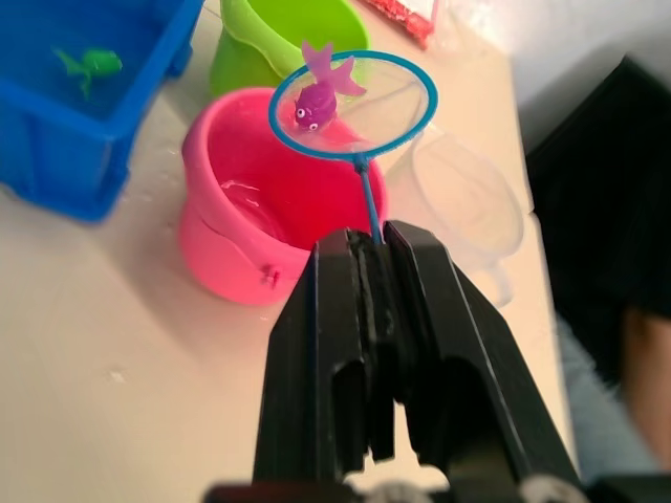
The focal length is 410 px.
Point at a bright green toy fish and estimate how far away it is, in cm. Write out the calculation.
Position in the image: (99, 62)
Edge pixels: (69, 75), (104, 49)
Size in the image = √((104 - 69)² + (75 - 49)²) = 44 px
Physical size ≈ 2.8 cm
Distance = focal length · physical size / size in the image = 410 · 2.8 / 44 = 26.1 cm
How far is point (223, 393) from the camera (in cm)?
22.5
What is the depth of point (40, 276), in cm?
20.6
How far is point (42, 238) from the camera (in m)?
0.215
